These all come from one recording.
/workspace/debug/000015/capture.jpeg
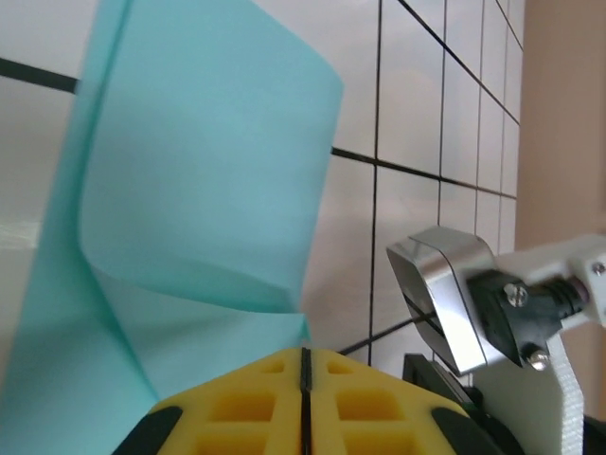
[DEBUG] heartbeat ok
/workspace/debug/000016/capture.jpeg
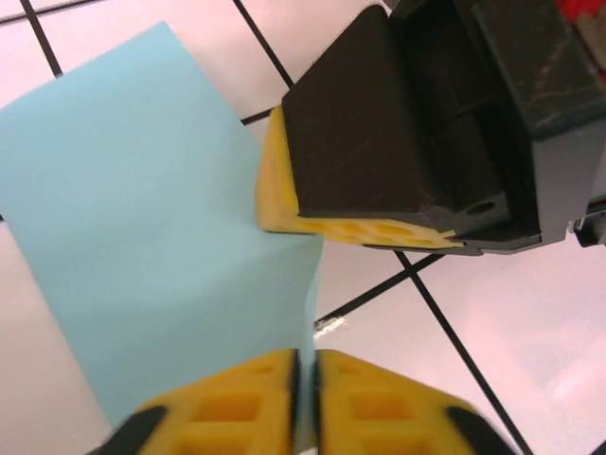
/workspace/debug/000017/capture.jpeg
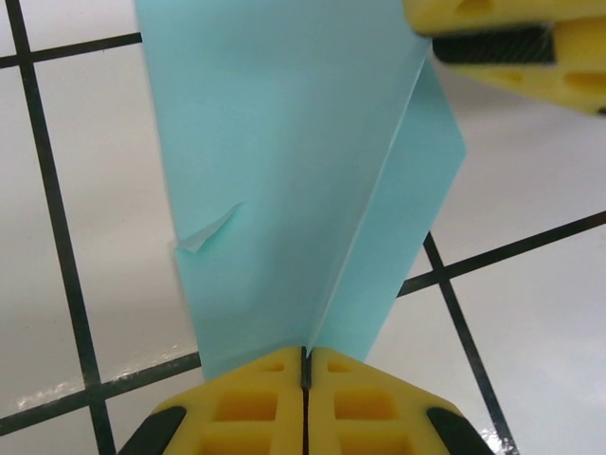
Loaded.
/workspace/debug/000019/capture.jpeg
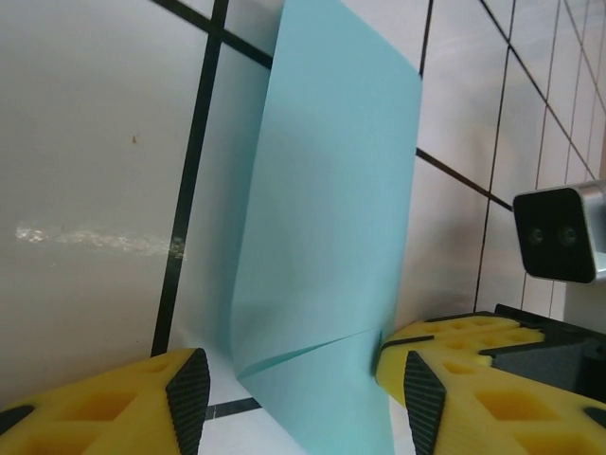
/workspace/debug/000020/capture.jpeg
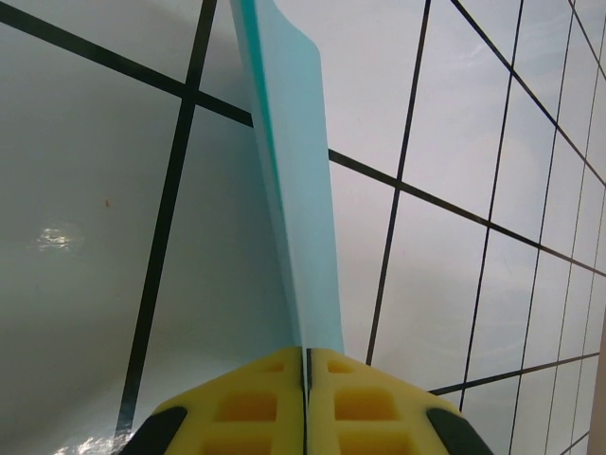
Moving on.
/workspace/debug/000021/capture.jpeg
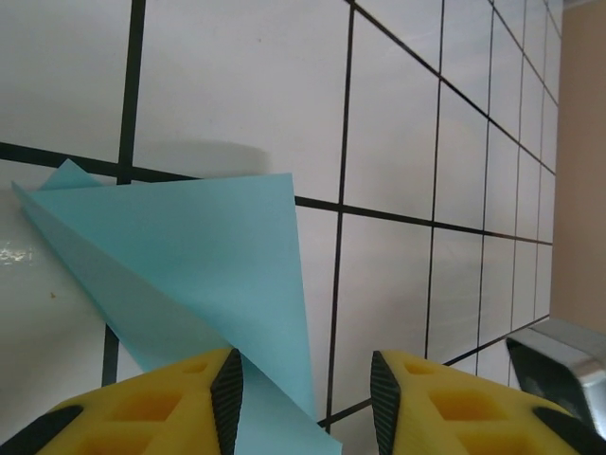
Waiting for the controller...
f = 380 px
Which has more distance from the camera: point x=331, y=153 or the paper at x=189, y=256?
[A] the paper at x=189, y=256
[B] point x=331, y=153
[B]
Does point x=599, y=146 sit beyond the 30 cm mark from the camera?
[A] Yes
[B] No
[A]
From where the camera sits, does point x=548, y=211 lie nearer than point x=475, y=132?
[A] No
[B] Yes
[A]
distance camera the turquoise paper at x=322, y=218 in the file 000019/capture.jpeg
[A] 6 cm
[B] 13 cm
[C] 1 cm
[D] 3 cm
[B]
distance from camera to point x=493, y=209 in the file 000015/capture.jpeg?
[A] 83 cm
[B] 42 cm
[B]
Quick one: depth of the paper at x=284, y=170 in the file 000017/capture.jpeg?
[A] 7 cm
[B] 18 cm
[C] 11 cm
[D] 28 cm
[C]
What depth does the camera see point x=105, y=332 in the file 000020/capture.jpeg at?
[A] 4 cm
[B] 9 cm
[B]
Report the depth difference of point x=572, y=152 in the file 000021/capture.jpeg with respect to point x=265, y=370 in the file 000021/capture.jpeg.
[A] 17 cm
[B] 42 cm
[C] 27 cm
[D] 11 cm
[B]
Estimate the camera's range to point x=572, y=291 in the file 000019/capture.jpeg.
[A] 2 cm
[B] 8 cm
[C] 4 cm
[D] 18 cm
[D]
